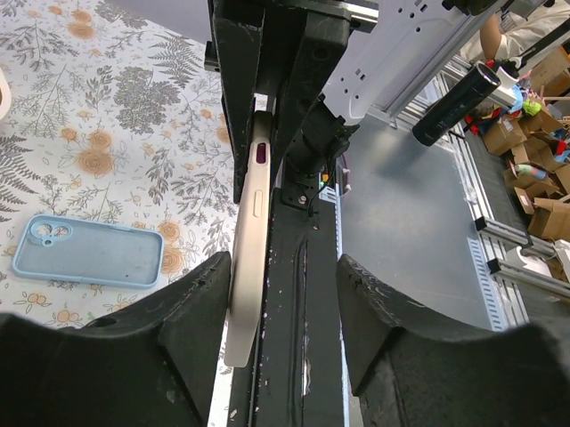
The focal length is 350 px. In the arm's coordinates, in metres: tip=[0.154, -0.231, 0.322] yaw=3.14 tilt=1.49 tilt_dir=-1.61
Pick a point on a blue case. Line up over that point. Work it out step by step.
Blue case: pixel (60, 248)
Spot straight below the gripper: (169, 382)
Offset right in the picture ≈ -0.150 m
Offset up in the picture ≈ 0.129 m
Picture right, in the arm's axes = (cos(yaw), sin(yaw)) = (cos(3.14), sin(3.14)) = (-1.000, 0.002)
Picture up, in the arm's axes = (-sin(yaw), cos(yaw)) = (-0.002, -1.000)
Move = offset right × picture right + offset up × picture up = -0.150 × (-1.000, 0.002) + 0.129 × (-0.002, -1.000) = (0.150, -0.129) m
Target = tip + move = (0.154, -0.231) + (0.150, -0.129) = (0.304, -0.360) m
Distance to move = √(0.150² + (-0.129)²) = 0.198 m
Lined up before moving (within 0.02 m)? 0.198 ≥ 0.02, so no
